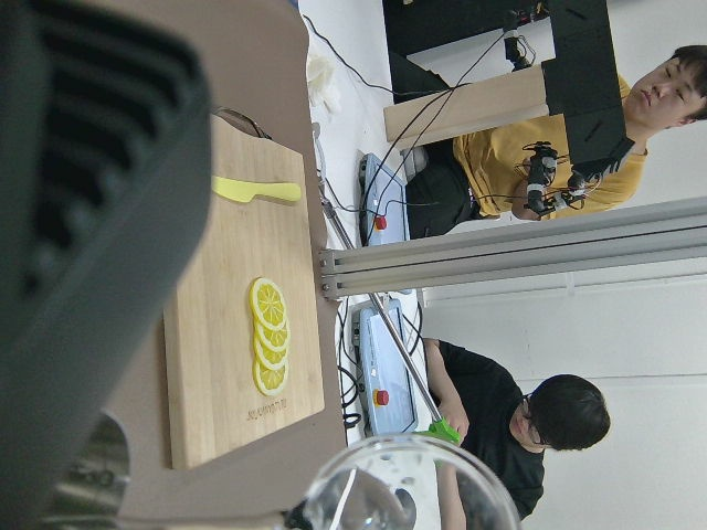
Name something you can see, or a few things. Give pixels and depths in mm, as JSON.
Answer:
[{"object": "yellow plastic knife", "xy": [257, 190], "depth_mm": 558}, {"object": "wooden cutting board", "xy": [221, 363], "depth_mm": 480}]

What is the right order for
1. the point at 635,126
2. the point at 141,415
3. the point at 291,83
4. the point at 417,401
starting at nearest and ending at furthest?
the point at 141,415 → the point at 291,83 → the point at 417,401 → the point at 635,126

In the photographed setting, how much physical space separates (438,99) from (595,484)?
76.66 inches

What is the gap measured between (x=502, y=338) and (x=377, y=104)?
1.560 meters

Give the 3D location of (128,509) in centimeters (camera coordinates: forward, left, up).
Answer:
(39.0, 17.3, -18.9)

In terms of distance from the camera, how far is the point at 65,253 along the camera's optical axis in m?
0.084

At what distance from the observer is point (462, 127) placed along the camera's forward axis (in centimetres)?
128.0

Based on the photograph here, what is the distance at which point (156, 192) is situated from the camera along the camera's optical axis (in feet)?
0.314

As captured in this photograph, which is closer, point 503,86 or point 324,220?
point 324,220

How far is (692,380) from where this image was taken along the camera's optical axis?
2155mm

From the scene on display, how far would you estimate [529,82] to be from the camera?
1.191 m

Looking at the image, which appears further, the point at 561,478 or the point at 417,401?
the point at 561,478

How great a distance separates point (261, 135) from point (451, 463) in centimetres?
50.5

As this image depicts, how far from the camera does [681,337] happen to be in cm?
217.4

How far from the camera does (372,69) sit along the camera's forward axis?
4.282 feet

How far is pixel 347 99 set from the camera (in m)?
1.132

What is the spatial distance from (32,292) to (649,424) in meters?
2.612

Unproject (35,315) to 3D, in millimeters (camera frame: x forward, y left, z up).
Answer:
(82, 51, -8)
